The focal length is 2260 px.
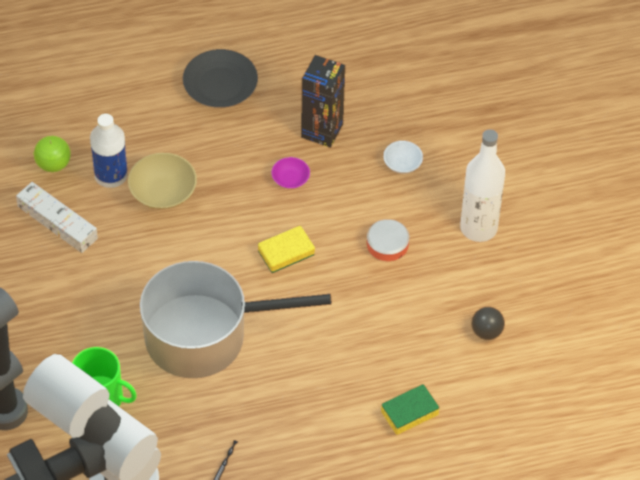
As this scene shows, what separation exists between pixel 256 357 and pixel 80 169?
0.585 metres

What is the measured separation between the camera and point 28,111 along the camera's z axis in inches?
186.70

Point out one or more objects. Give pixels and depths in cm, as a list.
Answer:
- can (387, 240): 452.2 cm
- bottle (108, 153): 453.7 cm

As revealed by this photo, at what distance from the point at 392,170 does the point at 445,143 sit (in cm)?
14.3

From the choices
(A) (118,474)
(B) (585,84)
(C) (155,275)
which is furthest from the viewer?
(B) (585,84)

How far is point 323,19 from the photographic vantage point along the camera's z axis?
489.9 cm

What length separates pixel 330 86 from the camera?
4.538 metres

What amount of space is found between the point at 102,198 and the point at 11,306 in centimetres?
66.1

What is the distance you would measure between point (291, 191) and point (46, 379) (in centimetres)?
100.6

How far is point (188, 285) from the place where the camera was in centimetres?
444.9

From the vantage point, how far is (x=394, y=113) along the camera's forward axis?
4753 millimetres

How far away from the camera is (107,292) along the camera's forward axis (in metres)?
4.483

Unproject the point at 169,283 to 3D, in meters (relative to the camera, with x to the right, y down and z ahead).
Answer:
(-0.294, 0.085, 4.422)

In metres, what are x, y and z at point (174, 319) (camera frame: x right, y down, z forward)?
(-0.286, 0.156, 4.444)

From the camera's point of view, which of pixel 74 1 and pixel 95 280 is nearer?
pixel 95 280

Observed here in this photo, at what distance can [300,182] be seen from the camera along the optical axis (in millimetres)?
4639

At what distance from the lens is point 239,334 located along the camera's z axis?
434.9 centimetres
